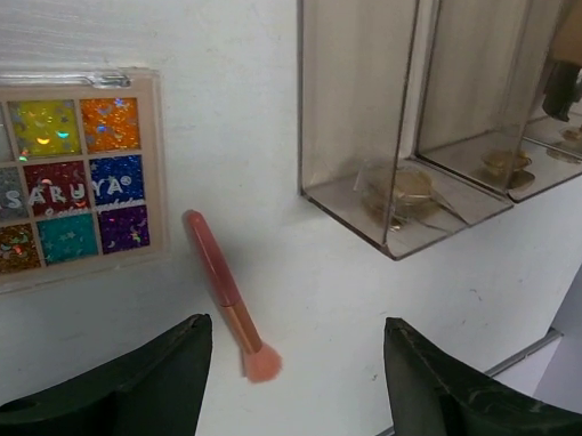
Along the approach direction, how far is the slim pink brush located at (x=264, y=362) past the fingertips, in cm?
Roughly 4.1 centimeters.
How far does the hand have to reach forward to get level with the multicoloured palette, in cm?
Something like 3.3 centimeters.
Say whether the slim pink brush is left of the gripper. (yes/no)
yes
